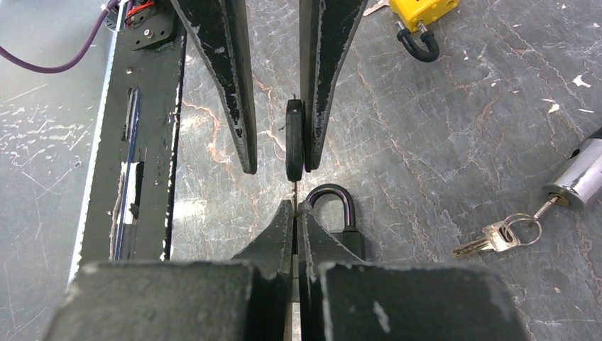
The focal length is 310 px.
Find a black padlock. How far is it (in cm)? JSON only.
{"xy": [350, 237], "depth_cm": 21.7}
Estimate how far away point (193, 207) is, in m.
0.300
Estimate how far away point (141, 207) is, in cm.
32.3
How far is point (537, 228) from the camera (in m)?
0.198
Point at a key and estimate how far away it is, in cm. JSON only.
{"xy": [492, 241], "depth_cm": 20.1}
